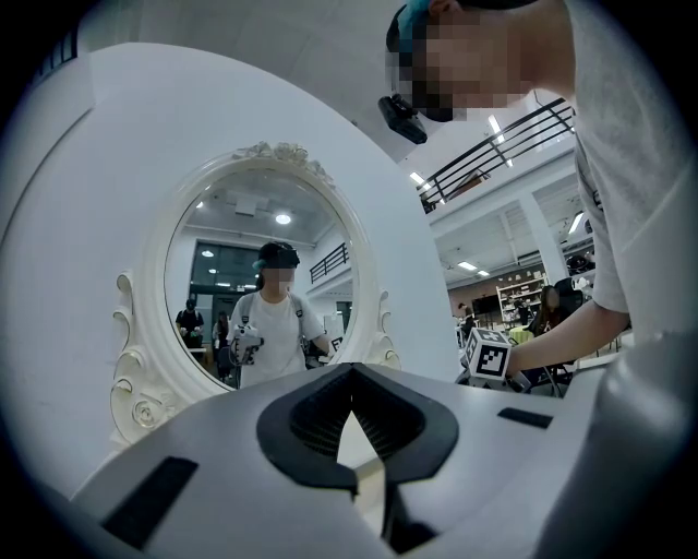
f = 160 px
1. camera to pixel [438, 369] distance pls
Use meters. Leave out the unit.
0.631
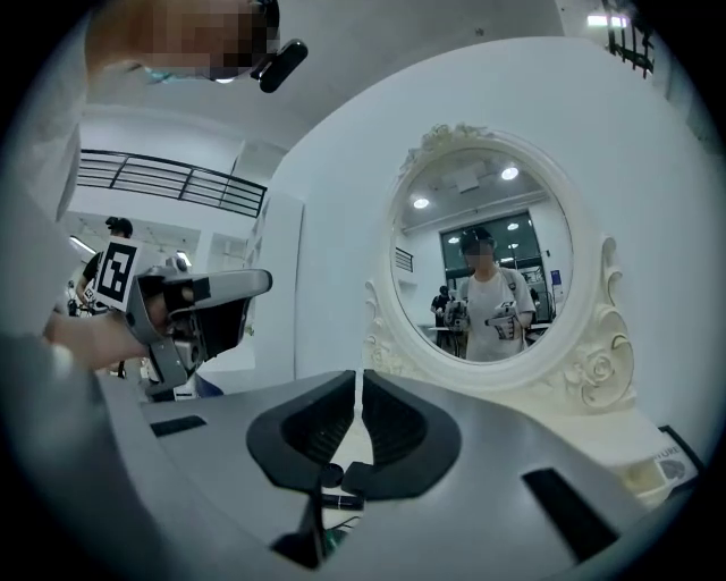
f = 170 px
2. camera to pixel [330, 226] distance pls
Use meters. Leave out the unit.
0.819
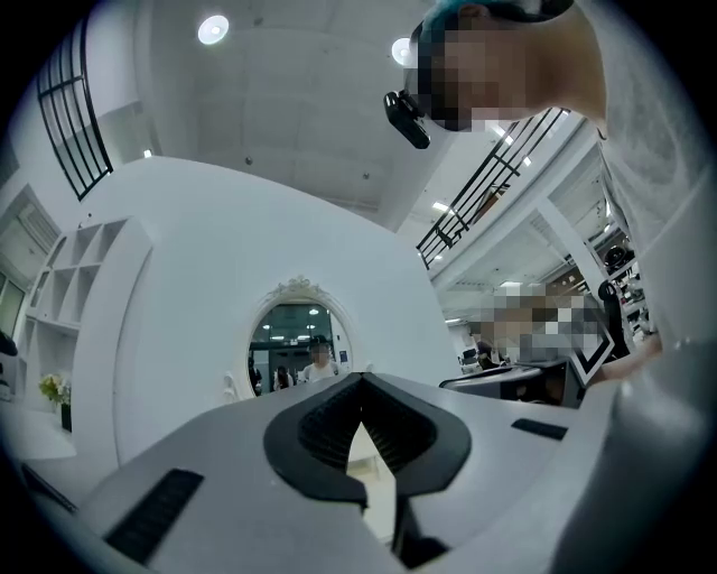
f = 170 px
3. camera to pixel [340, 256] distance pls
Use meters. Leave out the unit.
0.937
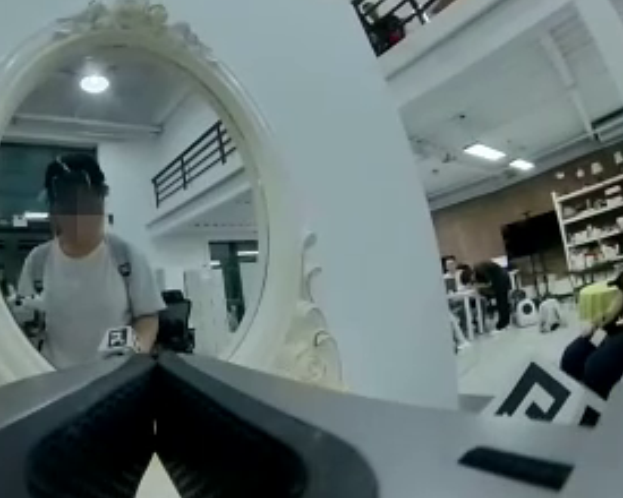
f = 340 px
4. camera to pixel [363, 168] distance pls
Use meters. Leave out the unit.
0.932
